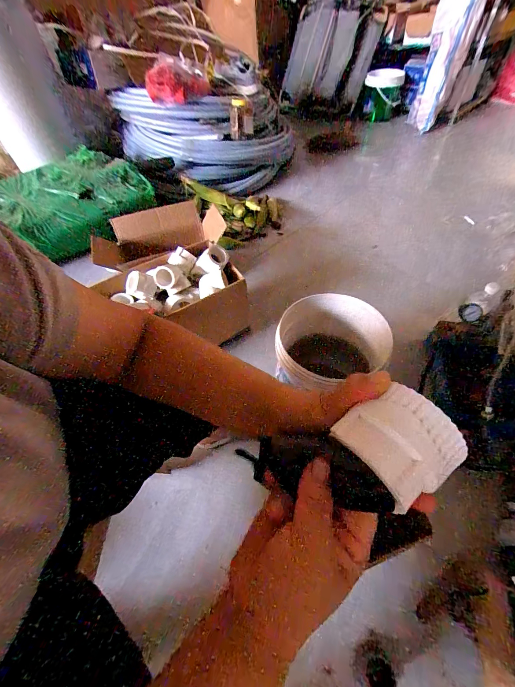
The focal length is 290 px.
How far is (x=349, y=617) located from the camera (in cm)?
58.8

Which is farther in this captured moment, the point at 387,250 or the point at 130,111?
the point at 130,111

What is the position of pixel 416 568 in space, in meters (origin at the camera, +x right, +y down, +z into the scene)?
(0.340, 0.481, 0.621)

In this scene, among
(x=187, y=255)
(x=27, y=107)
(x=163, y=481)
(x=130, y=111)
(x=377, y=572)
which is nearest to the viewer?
(x=377, y=572)

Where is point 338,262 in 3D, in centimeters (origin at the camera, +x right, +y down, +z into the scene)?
(38.5, -38.7, 138.6)

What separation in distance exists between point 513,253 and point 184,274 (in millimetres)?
1336

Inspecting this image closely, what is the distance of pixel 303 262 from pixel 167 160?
942 mm

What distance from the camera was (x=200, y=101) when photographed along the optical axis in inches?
59.70

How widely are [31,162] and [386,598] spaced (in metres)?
2.102

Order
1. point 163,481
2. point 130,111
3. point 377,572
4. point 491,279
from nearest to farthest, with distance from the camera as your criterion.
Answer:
point 377,572, point 163,481, point 491,279, point 130,111

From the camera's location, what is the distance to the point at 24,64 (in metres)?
1.416

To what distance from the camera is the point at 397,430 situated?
0.613ft

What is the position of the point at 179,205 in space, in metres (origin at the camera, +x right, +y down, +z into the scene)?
(-0.322, -0.568, 1.196)

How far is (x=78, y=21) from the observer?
135.2 centimetres

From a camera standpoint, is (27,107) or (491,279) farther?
(27,107)

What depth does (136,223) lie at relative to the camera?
1.171 m

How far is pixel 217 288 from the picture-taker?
86.4cm

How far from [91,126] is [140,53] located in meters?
0.530

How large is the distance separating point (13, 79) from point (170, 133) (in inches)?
27.80

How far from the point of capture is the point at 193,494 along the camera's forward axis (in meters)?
0.761

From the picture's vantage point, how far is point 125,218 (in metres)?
1.158

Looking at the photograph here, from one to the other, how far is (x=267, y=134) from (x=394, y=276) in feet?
3.733
